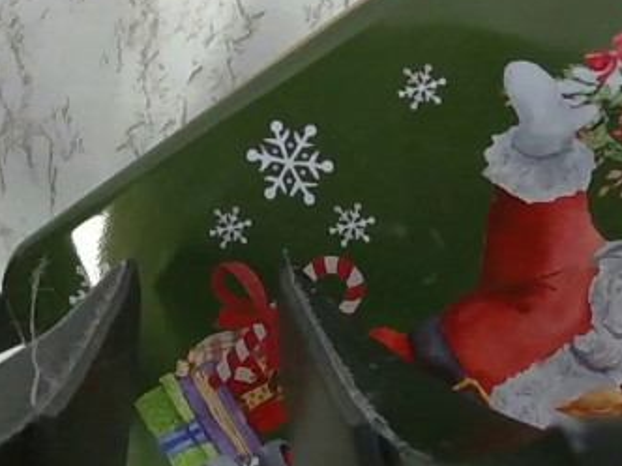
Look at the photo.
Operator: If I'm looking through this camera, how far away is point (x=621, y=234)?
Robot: Roughly 5.6 in.
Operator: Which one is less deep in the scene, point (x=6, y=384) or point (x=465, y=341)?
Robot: Looks like point (x=6, y=384).
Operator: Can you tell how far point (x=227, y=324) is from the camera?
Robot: 6.2 in, roughly.
